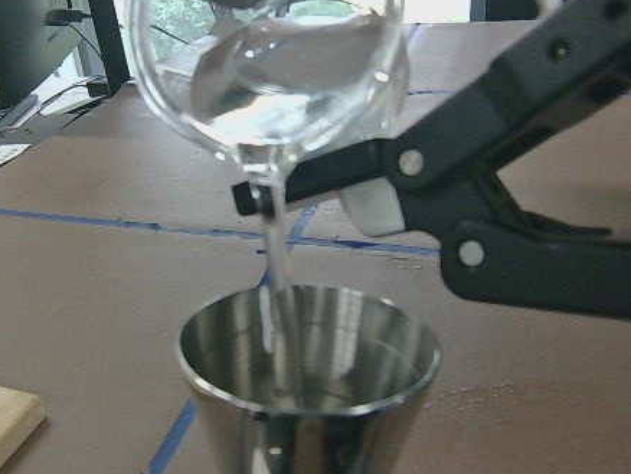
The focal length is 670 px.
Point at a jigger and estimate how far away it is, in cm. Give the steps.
Pixel: (303, 471)
Edge pixels: (202, 421), (411, 421)
Span in the image = 411 - 202 = 209 px
True span: about 4.2 cm
Depth = focal length * true span / span in the image = 670 * 4.2 / 209 = 13.5 cm
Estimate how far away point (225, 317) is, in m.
0.153
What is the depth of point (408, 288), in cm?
49.9
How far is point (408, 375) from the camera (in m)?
0.147
